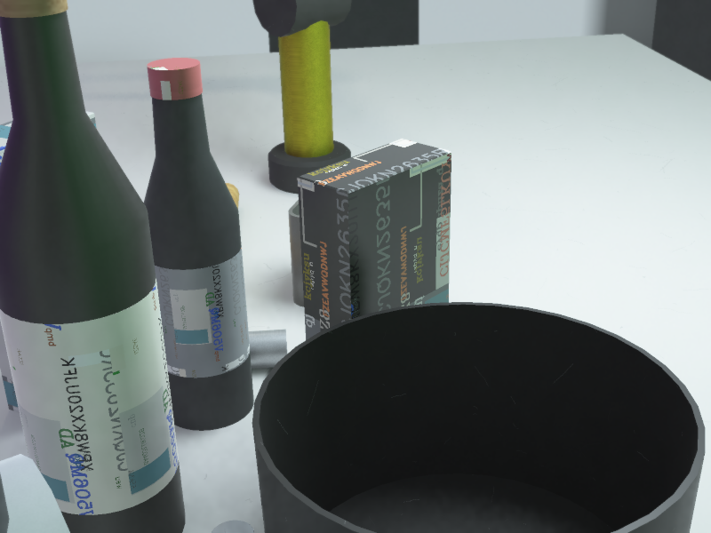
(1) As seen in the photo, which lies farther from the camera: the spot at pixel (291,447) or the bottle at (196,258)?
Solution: The bottle at (196,258)
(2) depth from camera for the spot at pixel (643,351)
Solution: 476 millimeters
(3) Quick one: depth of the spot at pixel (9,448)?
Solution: 611 millimeters
